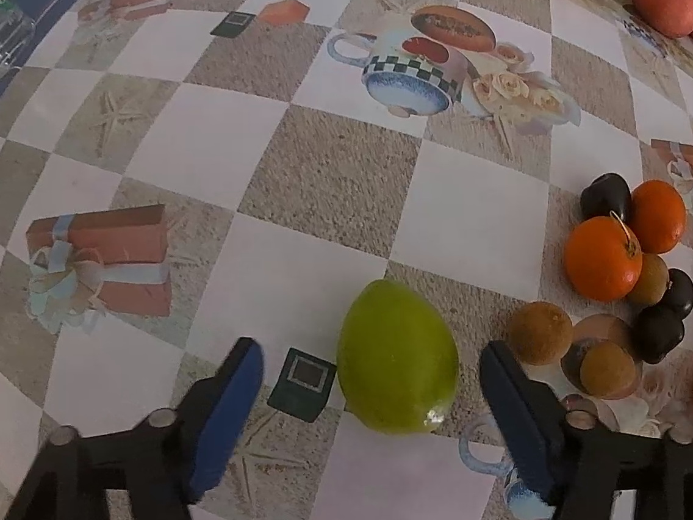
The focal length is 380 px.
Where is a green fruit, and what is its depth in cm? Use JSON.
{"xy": [396, 348], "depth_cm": 10.5}
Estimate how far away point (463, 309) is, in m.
0.144
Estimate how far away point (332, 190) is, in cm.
15.6
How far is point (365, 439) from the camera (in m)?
0.125
